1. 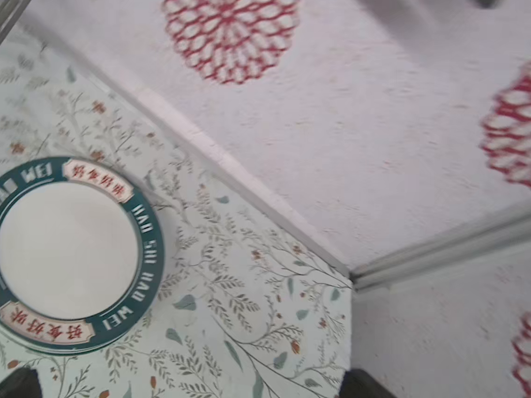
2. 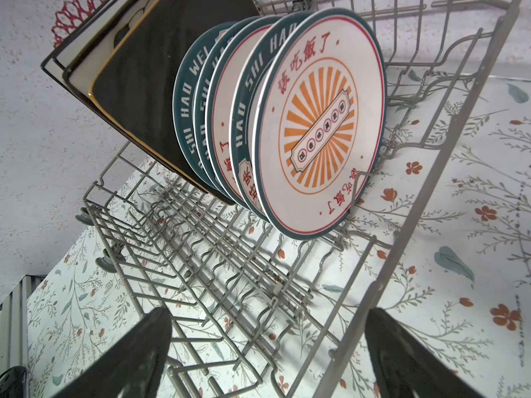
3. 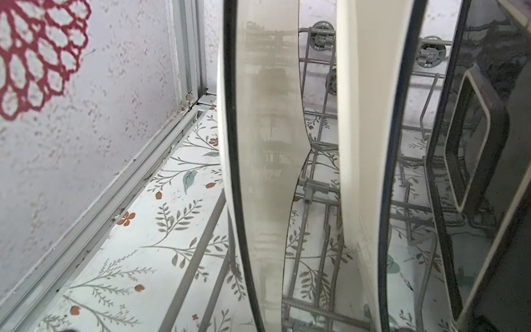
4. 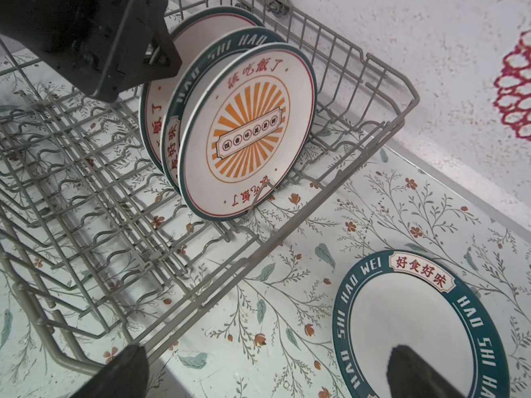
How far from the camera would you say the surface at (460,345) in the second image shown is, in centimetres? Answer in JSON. {"estimate_cm": 17.6}
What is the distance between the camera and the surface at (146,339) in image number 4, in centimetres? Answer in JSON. {"estimate_cm": 26.6}
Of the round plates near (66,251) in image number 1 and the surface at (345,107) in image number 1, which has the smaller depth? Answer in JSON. {"estimate": "round plates near (66,251) in image number 1"}
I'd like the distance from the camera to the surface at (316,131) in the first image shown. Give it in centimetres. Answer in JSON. {"estimate_cm": 48.5}
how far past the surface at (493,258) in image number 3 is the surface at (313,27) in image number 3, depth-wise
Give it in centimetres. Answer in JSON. {"estimate_cm": 26.6}
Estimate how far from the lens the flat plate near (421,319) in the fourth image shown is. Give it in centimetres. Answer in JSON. {"estimate_cm": 29.7}
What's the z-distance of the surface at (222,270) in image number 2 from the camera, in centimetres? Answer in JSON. {"estimate_cm": 30.2}
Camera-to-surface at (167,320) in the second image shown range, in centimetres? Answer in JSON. {"estimate_cm": 9.6}
